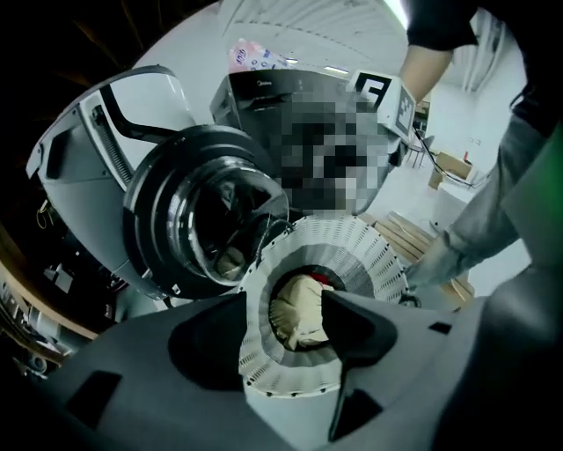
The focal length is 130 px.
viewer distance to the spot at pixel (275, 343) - 34.6 cm
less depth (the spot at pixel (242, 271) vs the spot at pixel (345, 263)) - the spot at pixel (242, 271)
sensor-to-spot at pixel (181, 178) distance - 20.1 cm
